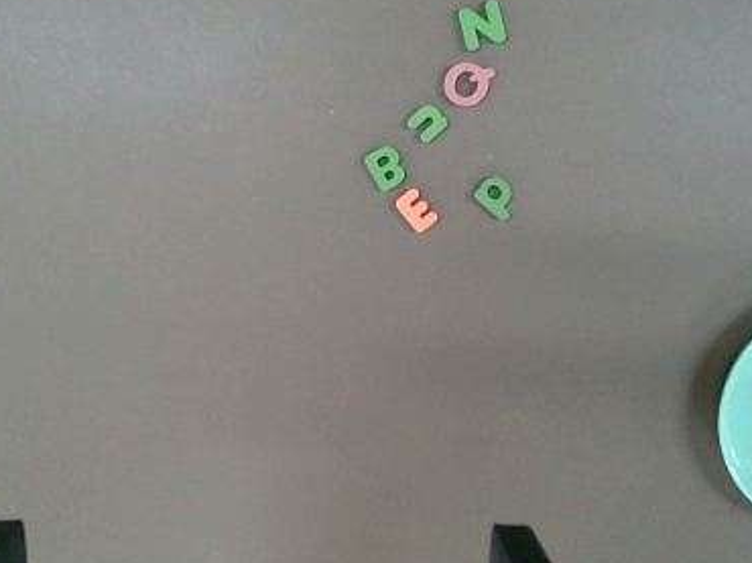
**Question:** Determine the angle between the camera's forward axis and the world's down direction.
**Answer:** 11 deg

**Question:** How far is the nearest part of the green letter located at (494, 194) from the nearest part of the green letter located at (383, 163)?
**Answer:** 0.055 metres

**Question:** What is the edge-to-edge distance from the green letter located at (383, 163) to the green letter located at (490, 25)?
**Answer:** 0.092 metres

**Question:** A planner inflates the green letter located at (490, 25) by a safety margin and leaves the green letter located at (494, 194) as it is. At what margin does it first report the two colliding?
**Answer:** 0.095 metres

